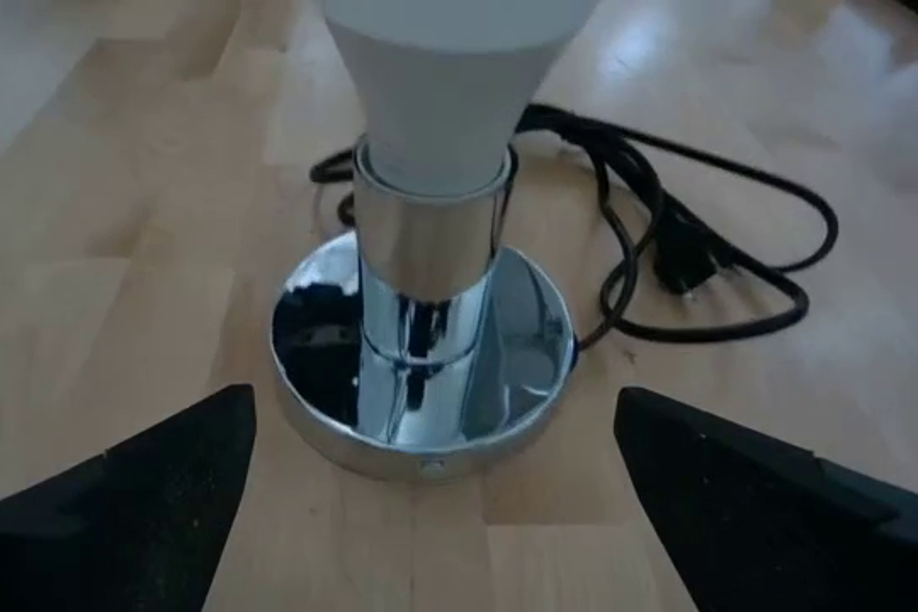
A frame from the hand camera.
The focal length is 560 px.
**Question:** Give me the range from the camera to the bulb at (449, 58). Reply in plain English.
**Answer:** 0.087 metres from the camera.

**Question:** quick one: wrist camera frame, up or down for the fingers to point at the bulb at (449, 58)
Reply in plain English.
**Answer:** Direction: up.

